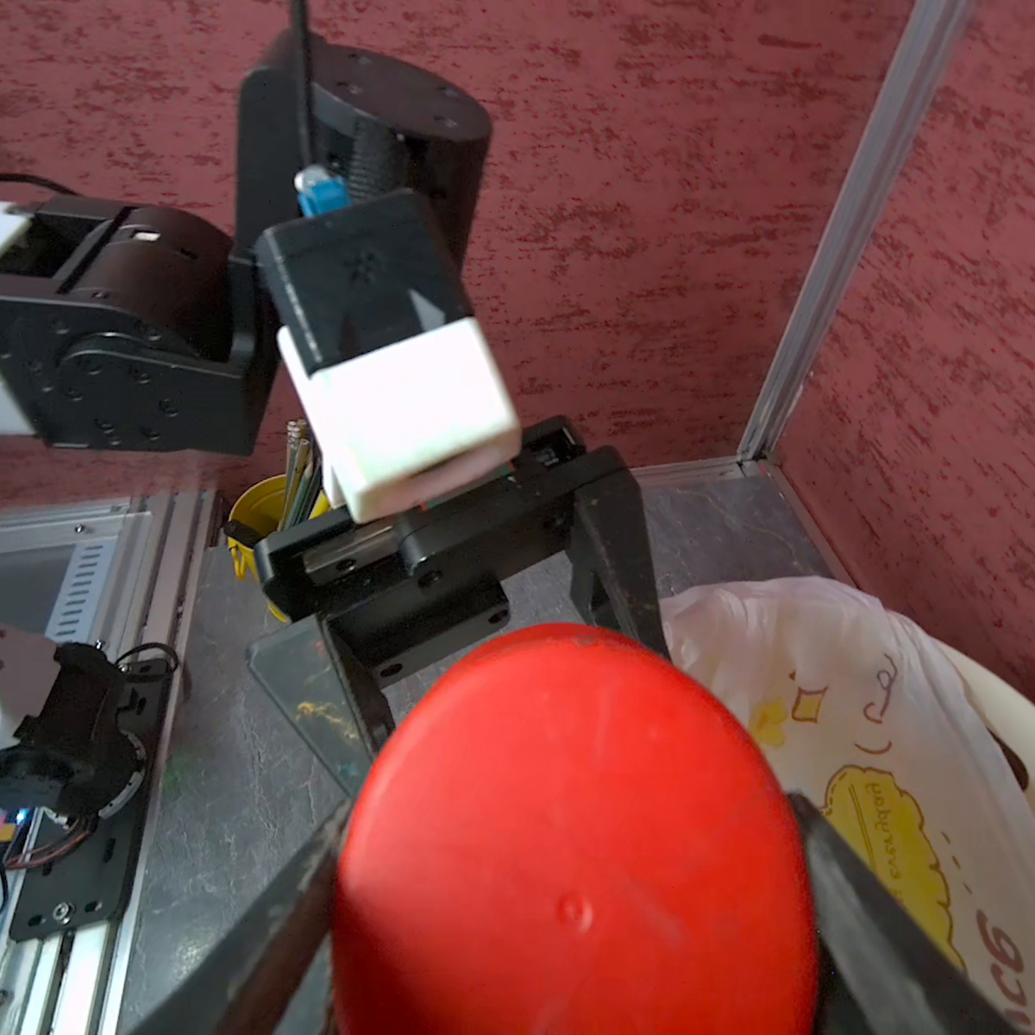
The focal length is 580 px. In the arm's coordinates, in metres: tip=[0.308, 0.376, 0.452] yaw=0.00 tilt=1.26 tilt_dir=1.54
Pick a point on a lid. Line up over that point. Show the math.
Lid: pixel (569, 852)
Going straight down, the gripper lands at: (565, 837)
Gap right in the picture ~ -0.001 m
Gap up in the picture ~ -0.009 m
Picture right, in the arm's axes = (cos(yaw), sin(yaw)) = (cos(0.00), sin(0.00)) = (1.000, 0.000)
Picture up, in the arm's axes = (-sin(yaw), cos(yaw)) = (0.000, 1.000)
Move = gap right * picture right + gap up * picture up = -0.001 * (1.000, 0.000) + (-0.009) * (0.000, 1.000) = (-0.001, -0.009) m
New position = tip + move = (0.308, 0.376) + (-0.001, -0.009) = (0.307, 0.367) m
Distance to move = sqrt((-0.001)**2 + (-0.009)**2) = 0.009 m
Already lined up (within 0.02 m)? 0.009 < 0.02, so yes
